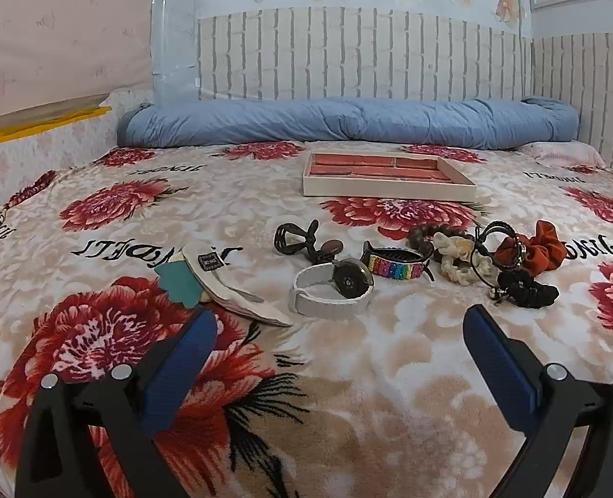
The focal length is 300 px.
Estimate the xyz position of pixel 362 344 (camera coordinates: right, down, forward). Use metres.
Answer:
(0.042, 0.075, 0.222)

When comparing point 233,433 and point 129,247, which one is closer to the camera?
point 233,433

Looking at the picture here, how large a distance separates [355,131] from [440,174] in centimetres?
43.9

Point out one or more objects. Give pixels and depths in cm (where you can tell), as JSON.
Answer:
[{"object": "white watch", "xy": [331, 291], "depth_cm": 29.2}, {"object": "bed", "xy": [363, 425], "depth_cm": 15.6}, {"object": "cream tray", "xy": [387, 193], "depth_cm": 51.3}, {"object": "rainbow beaded band", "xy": [394, 265]}]

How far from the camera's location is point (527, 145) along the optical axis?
892 mm

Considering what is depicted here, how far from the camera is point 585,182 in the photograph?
64.4 cm

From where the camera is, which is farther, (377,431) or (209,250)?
(209,250)

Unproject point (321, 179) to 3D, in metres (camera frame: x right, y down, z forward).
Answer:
(0.024, -0.119, 0.510)

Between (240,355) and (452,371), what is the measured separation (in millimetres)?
156

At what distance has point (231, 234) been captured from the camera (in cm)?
40.2

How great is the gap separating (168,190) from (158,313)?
0.40 metres

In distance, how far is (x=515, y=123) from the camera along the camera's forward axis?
0.88 m

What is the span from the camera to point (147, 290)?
0.909 ft

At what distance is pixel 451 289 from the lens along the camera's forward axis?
0.28 metres

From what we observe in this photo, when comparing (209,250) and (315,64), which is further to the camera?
(315,64)

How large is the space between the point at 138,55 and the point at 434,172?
138.2 centimetres

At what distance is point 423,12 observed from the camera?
1.06 meters

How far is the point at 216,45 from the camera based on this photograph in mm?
1209
